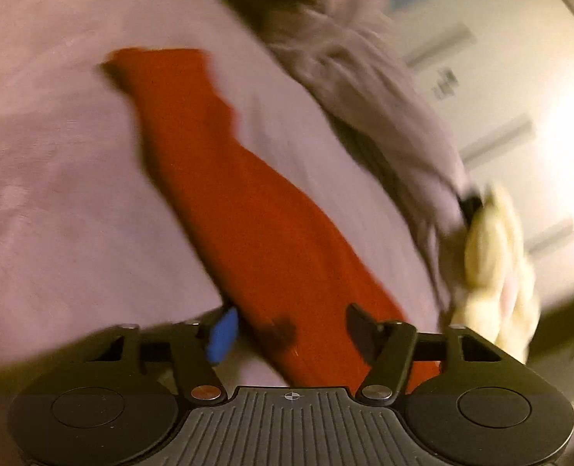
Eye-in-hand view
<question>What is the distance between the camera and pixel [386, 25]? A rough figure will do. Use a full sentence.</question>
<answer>The camera is separated from pixel [386, 25] by 42 cm.</answer>
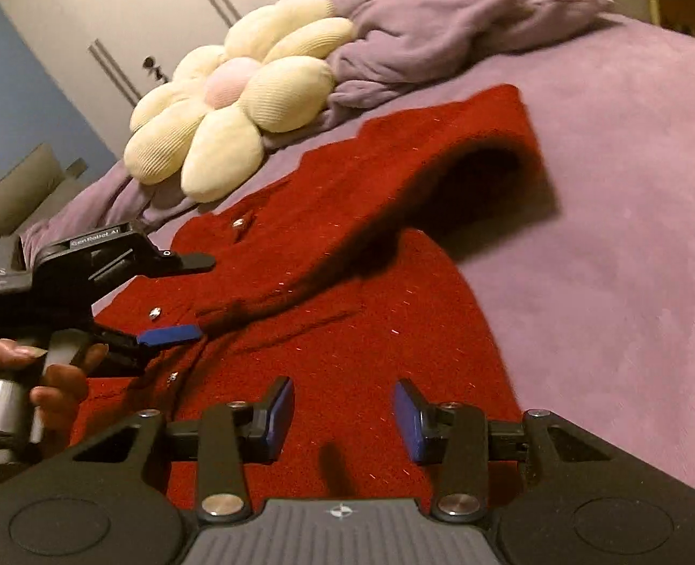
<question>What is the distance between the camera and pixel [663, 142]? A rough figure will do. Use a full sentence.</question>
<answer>The camera is separated from pixel [663, 142] by 19 cm.</answer>
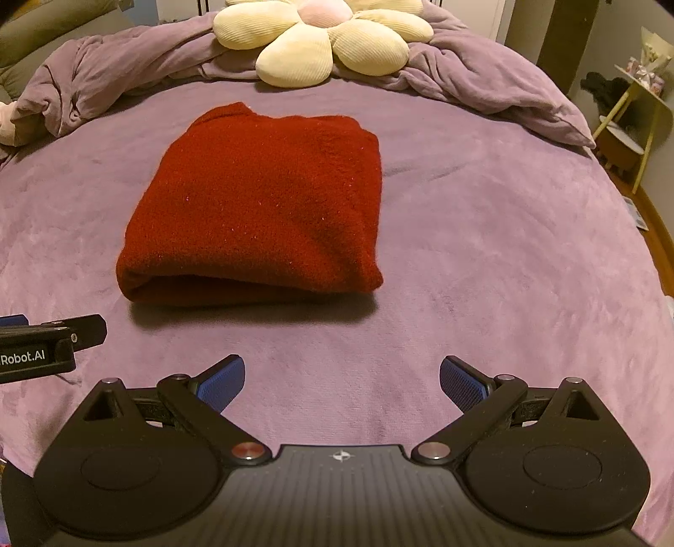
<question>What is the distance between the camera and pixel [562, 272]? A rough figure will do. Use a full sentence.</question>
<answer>The camera is separated from pixel [562, 272] by 29 cm.</answer>
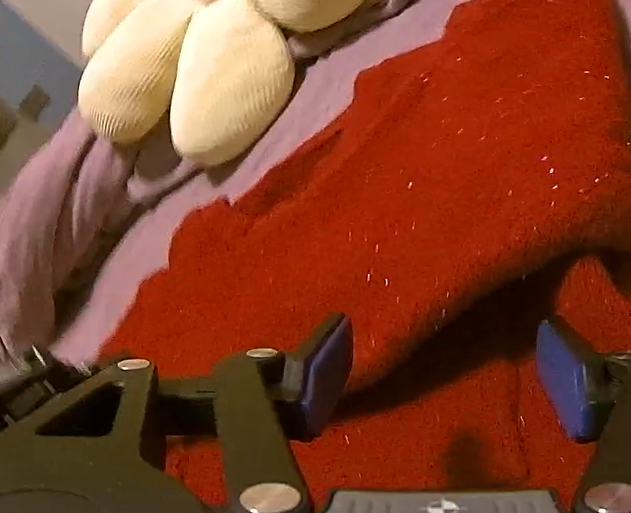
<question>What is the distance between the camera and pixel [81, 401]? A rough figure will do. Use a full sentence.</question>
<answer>The camera is separated from pixel [81, 401] by 9 cm.</answer>
